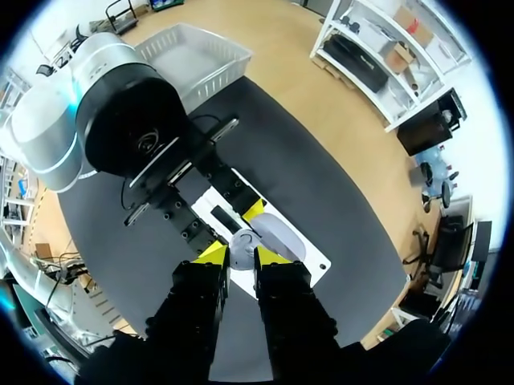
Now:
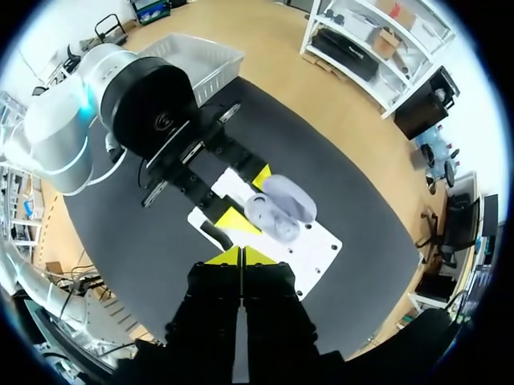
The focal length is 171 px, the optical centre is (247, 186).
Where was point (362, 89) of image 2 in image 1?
[369, 100]
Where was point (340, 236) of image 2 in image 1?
[329, 255]
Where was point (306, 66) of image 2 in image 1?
[314, 70]
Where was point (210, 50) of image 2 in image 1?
[217, 46]
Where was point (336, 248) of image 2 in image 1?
[325, 267]
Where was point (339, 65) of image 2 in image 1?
[348, 73]
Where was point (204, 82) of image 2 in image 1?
[206, 80]
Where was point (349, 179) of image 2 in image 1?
[346, 197]
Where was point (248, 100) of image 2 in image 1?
[251, 103]
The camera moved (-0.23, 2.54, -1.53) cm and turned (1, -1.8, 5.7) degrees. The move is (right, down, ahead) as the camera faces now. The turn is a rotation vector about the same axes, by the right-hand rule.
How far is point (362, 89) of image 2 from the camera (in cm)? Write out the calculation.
In image 1: (369, 100)
Lens distortion: too large to triangulate
Depth ≈ 134.4 cm
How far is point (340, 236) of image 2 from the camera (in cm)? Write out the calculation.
In image 1: (329, 255)
Lens distortion: too large to triangulate
Depth ≈ 32.6 cm
